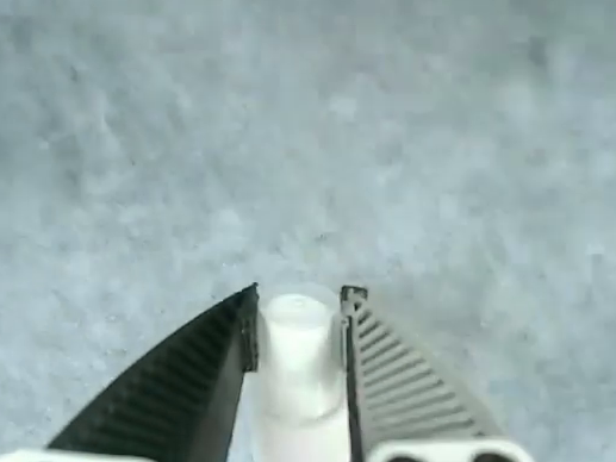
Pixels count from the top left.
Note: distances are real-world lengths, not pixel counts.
Question: distance from the point at [548, 312] to the point at [474, 456]?
Answer: It's about 124 millimetres.

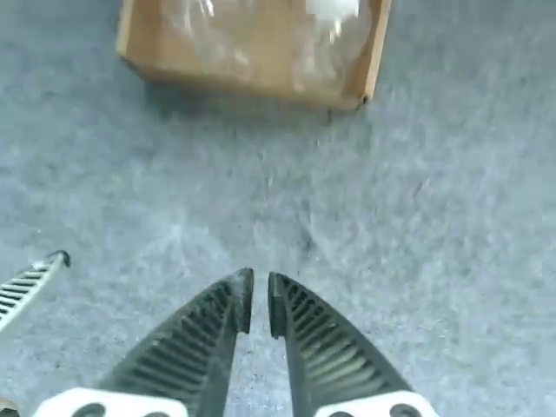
Question: distance from the point at [473, 229] to the point at [233, 109]?
Answer: It's about 183 millimetres.

